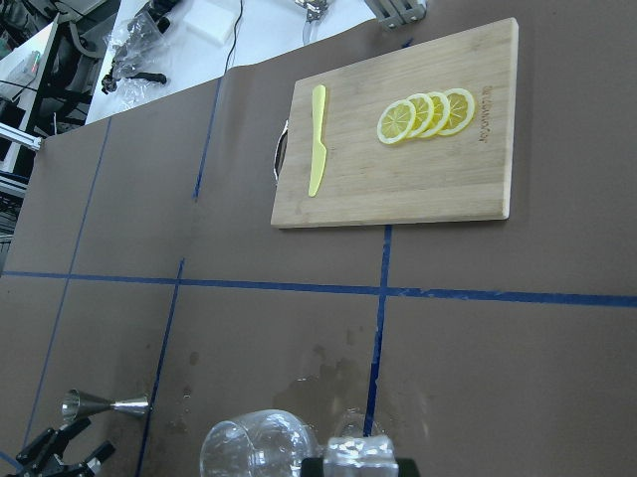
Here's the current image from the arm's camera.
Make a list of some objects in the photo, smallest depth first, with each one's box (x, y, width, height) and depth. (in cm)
- clear plastic cup: [200, 409, 119, 68], 39.1 cm
- wooden cutting board: [272, 18, 246, 210], 50.9 cm
- lemon slice: [438, 88, 37, 48], 53.2 cm
- lemon slice: [418, 91, 32, 47], 53.8 cm
- lemon slice: [407, 93, 27, 45], 55.2 cm
- lemon slice: [377, 99, 39, 45], 57.6 cm
- yellow knife: [309, 84, 17, 113], 64.7 cm
- metal jigger: [62, 390, 87, 33], 67.4 cm
- clear plastic bag: [106, 11, 60, 69], 126.8 cm
- clear plastic bag: [114, 79, 50, 31], 130.2 cm

